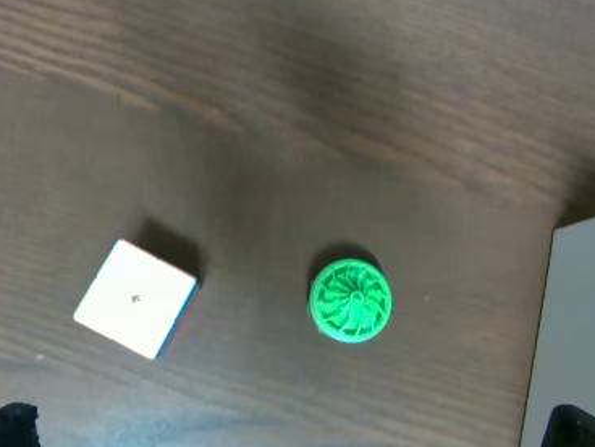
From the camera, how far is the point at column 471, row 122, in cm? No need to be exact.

About 39 cm

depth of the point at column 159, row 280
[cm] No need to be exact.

About 29 cm

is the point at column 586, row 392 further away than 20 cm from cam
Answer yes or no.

Yes

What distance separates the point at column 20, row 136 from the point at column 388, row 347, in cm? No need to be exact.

About 28 cm

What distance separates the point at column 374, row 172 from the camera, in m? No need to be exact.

About 0.37 m

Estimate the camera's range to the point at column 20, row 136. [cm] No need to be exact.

About 34 cm

